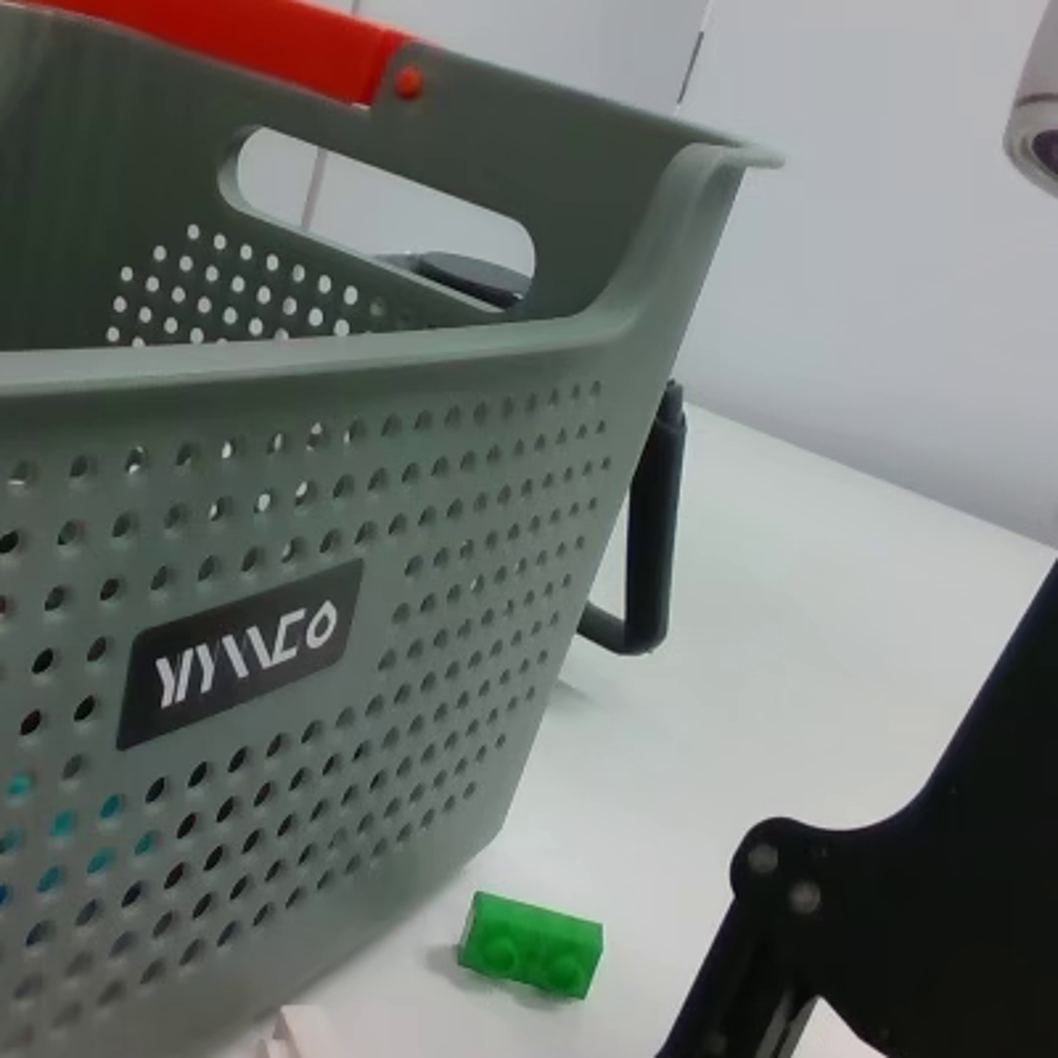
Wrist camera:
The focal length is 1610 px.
How wide is the green block, so I know how far to open the claw in millimetres? No need to be exact.
Around 18 mm.
Could you tell me how long the green block is in the real world in millimetres? No need to be exact.
Around 31 mm.
